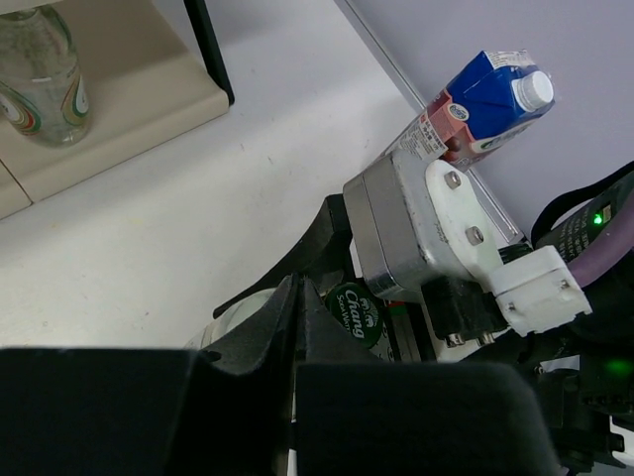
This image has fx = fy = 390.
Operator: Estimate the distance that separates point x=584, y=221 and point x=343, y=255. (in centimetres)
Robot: About 10.1cm apart.
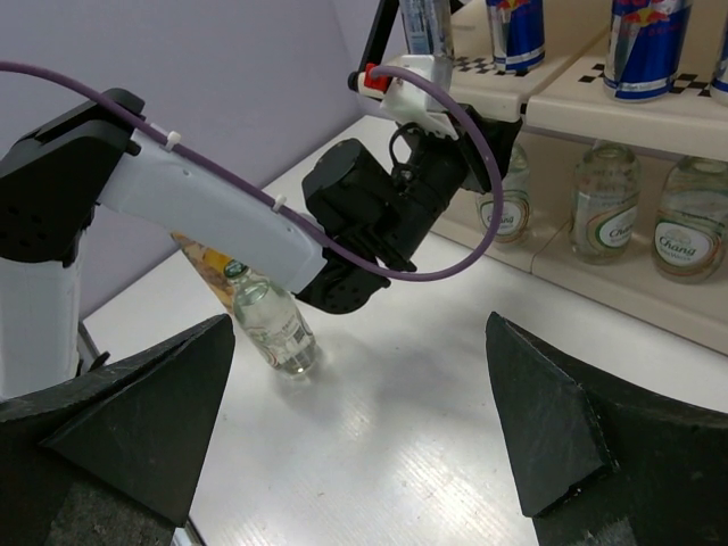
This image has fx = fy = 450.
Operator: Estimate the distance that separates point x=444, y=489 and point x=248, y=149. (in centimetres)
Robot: About 70.0cm apart.
